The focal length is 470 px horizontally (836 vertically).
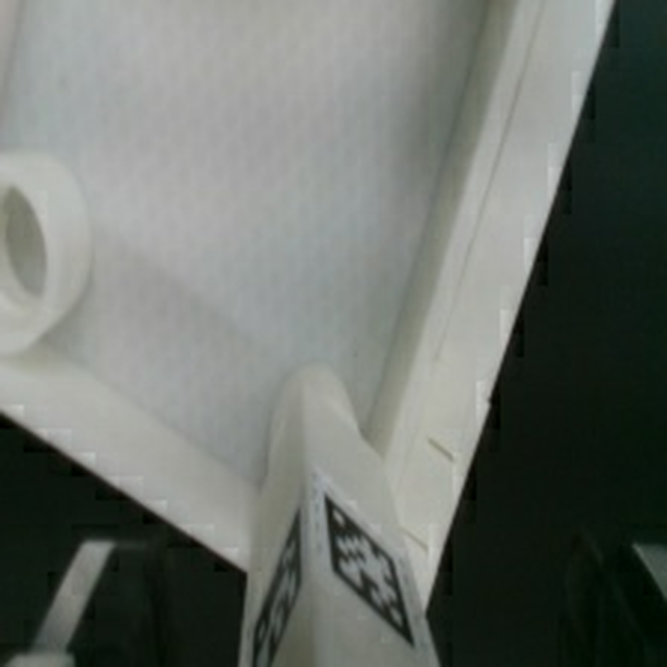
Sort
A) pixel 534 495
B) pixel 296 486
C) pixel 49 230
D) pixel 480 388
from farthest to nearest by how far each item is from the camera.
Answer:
pixel 534 495 → pixel 480 388 → pixel 49 230 → pixel 296 486

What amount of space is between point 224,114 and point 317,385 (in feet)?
0.202

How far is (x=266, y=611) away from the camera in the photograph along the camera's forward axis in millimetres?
105

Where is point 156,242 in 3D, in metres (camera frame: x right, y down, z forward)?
(-0.063, -0.017, 0.164)

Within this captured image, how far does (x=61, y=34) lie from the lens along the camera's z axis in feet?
0.500

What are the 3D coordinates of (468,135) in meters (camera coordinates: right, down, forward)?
(0.043, -0.036, 0.156)

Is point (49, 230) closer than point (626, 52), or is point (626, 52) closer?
point (49, 230)

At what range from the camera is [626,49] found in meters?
0.179

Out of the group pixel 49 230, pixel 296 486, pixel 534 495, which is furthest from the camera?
pixel 534 495

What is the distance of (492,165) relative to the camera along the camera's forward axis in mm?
151

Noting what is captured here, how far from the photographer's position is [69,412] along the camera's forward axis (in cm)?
14.5

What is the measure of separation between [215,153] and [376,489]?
8.6cm

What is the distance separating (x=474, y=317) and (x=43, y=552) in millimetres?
165

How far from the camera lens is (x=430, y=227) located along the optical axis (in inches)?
6.75

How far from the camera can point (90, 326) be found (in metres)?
0.165

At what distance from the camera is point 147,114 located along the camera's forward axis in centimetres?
15.9

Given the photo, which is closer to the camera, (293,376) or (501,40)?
(501,40)

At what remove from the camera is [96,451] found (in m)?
0.144

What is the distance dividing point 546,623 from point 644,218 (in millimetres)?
104

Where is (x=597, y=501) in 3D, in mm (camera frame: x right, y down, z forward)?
(111, 42, 203)

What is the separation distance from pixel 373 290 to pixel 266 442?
52 millimetres

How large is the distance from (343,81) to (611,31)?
0.102 metres

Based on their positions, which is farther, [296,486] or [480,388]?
[480,388]
